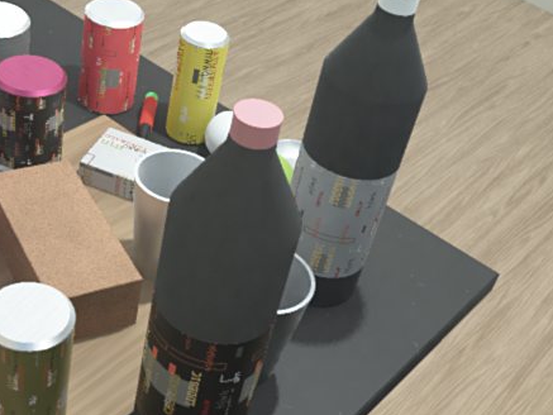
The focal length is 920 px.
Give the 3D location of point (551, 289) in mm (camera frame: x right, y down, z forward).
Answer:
(609, 182, 2146)

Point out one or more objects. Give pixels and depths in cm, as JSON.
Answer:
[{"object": "box", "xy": [62, 244], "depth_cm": 79.5}, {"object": "can", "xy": [196, 81], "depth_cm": 99.0}]

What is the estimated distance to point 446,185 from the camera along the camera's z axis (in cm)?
237.8

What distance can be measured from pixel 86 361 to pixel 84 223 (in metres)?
0.126

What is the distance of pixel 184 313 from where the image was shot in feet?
1.982

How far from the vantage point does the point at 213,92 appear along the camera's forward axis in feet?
3.310

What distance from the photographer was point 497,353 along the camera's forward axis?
195.1cm

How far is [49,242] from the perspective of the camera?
79.4 cm

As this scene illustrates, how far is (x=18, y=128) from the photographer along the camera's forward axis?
35.18 inches

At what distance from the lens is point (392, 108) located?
2.447 feet

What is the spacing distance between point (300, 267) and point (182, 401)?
171 millimetres

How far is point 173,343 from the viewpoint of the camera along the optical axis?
62.5 centimetres

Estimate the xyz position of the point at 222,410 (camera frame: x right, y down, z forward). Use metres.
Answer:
(-0.039, 0.145, 0.663)
